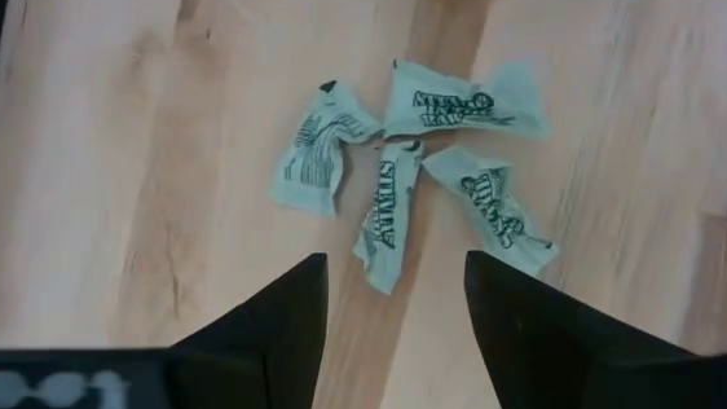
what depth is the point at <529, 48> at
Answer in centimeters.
About 15.2 cm.

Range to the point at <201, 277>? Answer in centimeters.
About 18.2 cm.

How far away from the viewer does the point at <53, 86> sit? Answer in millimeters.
About 193 mm.

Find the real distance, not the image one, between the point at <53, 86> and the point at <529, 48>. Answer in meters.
About 0.210 m.

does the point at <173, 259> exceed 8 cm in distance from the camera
Yes.

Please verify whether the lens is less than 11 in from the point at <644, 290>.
Yes.

